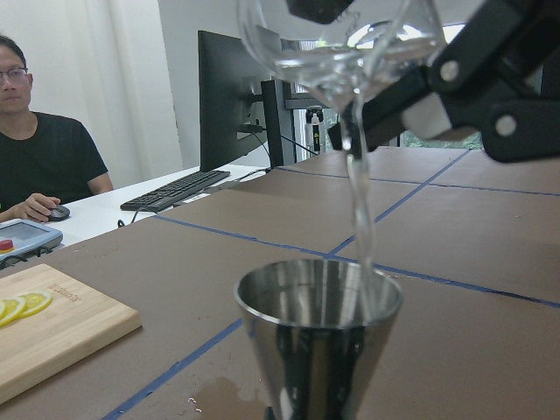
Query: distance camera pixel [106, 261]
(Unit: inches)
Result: Pixel [106, 261] sits about 23.7 inches away.
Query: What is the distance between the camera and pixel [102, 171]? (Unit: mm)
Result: It's 1585 millimeters away.
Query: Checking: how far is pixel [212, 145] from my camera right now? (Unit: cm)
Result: I'd say 99.1 centimeters.
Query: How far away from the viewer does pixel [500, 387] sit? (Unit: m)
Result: Its depth is about 0.309 meters.
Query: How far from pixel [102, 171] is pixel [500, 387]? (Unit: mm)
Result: roughly 1565 millimeters
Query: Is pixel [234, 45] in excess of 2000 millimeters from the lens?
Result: No
